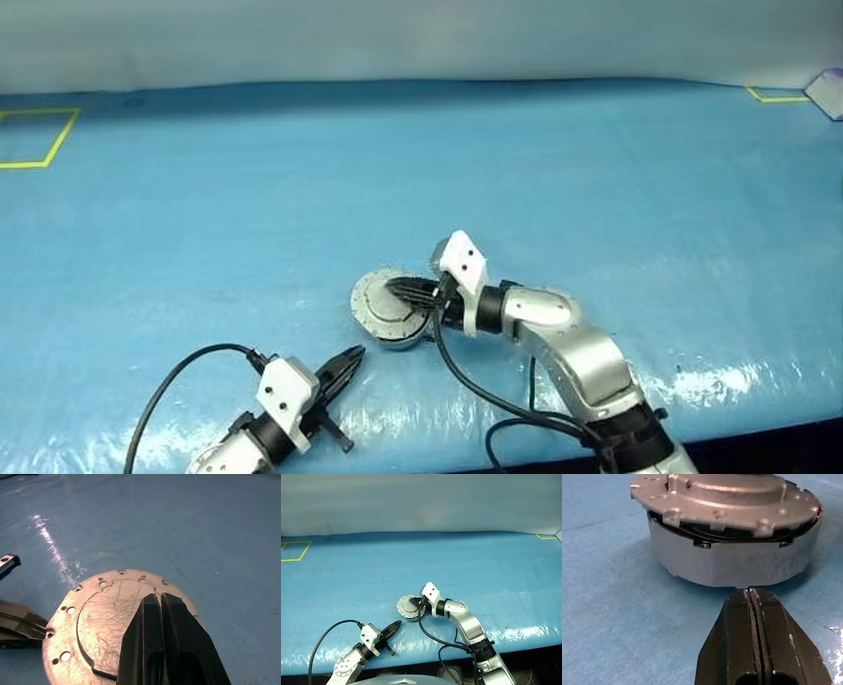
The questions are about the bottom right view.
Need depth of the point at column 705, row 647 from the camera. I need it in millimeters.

76 mm, roughly.

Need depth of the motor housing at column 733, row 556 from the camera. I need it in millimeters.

113 mm, roughly.

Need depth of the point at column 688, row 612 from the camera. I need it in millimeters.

132 mm, roughly.

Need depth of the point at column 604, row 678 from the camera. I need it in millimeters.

109 mm, roughly.

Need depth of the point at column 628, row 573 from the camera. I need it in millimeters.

155 mm, roughly.

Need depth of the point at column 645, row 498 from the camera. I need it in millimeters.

112 mm, roughly.

